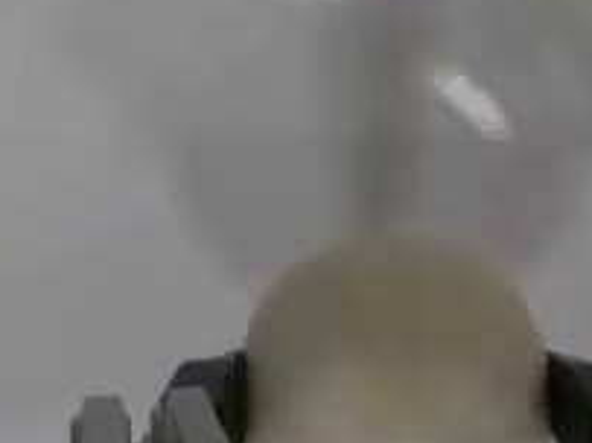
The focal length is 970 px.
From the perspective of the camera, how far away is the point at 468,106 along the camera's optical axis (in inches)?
12.90

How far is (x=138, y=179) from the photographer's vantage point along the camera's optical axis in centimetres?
32.4

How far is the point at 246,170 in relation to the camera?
0.33 metres

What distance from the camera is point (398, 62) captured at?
0.33m

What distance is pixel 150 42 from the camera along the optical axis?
0.32 meters

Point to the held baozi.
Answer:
(395, 345)

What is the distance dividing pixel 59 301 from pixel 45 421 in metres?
0.04

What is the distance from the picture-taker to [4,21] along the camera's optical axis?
318 millimetres

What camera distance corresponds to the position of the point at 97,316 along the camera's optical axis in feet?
1.06

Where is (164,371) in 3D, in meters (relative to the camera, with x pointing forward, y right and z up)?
(0.324, -0.042, -0.049)

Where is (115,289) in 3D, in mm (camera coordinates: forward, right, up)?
(323, -59, -22)

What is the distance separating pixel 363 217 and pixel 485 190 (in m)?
0.04

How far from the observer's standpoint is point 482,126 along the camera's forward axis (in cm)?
32.8
